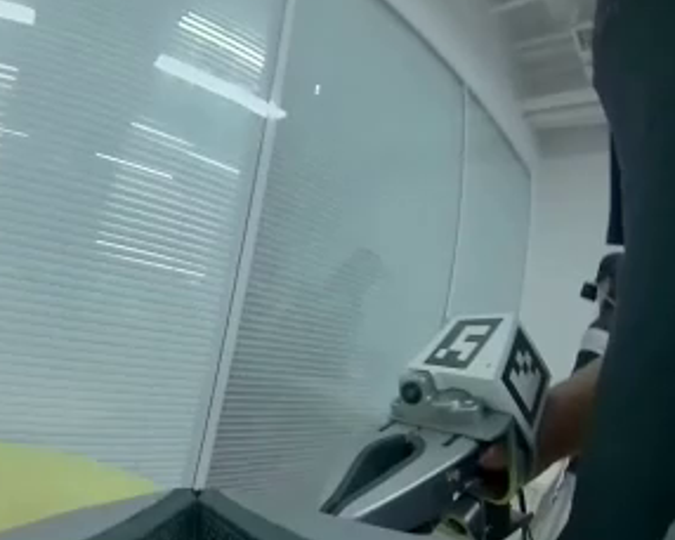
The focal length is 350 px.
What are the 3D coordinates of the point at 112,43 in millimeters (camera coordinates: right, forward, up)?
(-432, 607, 516)

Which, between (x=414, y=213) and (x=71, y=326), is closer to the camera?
(x=71, y=326)

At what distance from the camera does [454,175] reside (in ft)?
5.16

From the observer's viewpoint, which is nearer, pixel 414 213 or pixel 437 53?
pixel 414 213

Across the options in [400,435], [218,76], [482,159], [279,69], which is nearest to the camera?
[400,435]

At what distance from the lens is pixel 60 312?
1.760ft

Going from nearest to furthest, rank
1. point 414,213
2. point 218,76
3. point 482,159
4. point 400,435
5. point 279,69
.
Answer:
point 400,435
point 218,76
point 279,69
point 414,213
point 482,159

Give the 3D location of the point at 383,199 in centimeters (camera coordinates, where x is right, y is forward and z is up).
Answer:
(15.2, 121.7, 22.8)

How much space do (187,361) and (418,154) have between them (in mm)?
1098

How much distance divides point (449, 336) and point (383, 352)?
98.3 centimetres

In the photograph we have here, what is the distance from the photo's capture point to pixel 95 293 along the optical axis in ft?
1.94

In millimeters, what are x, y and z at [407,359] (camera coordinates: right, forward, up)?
(265, 1355, -322)

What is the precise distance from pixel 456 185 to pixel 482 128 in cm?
46.1

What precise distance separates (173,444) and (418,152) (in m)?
1.27

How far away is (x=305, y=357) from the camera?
990 millimetres

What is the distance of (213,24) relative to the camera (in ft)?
2.58

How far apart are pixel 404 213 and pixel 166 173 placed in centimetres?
83.9

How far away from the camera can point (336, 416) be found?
109.8 centimetres

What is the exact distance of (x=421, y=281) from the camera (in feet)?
4.56

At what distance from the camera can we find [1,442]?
1.415ft

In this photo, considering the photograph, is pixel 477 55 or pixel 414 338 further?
pixel 477 55

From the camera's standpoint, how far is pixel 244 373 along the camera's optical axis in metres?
0.84

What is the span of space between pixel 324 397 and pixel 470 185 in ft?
3.82
